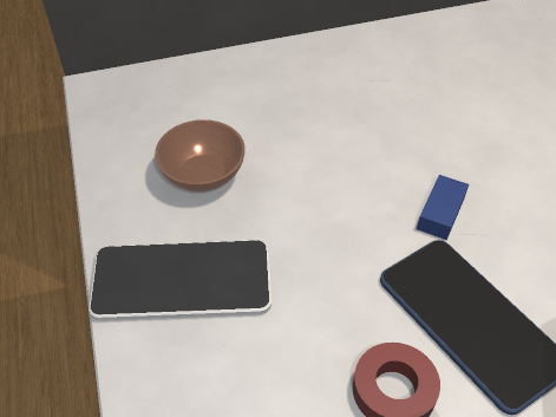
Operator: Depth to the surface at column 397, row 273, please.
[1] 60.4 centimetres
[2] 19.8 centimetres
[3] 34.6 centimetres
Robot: [1] 60.4 centimetres
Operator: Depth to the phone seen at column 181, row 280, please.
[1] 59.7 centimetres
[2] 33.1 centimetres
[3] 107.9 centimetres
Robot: [1] 59.7 centimetres
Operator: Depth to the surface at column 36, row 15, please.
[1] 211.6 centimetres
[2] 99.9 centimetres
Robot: [1] 211.6 centimetres
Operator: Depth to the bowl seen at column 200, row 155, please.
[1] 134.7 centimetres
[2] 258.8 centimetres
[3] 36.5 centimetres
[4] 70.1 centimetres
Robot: [4] 70.1 centimetres
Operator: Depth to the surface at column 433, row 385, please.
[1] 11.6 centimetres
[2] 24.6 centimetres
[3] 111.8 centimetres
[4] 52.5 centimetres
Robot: [4] 52.5 centimetres
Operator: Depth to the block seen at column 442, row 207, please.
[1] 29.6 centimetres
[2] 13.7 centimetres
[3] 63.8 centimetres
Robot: [3] 63.8 centimetres
